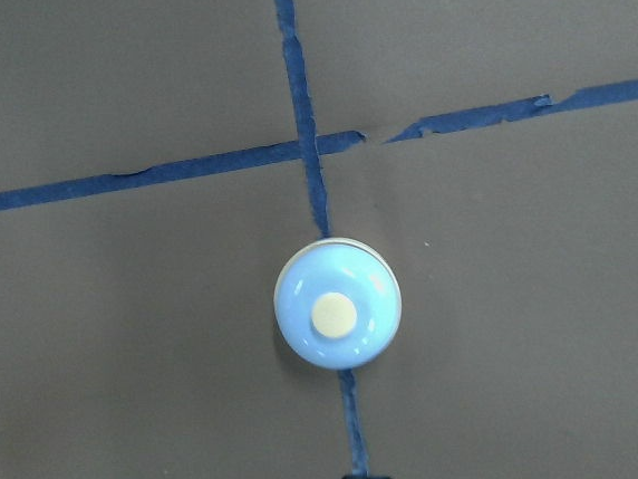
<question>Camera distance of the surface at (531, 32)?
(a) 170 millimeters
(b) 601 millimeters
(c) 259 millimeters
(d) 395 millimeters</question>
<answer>c</answer>
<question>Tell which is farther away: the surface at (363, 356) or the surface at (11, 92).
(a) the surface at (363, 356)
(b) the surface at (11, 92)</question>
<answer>b</answer>
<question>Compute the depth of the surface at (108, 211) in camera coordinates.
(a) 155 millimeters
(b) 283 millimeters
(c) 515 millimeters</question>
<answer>b</answer>
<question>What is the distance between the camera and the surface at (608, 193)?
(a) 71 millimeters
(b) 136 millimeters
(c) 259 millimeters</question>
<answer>c</answer>
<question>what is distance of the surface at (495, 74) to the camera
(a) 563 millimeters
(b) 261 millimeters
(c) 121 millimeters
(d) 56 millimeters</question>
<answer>b</answer>
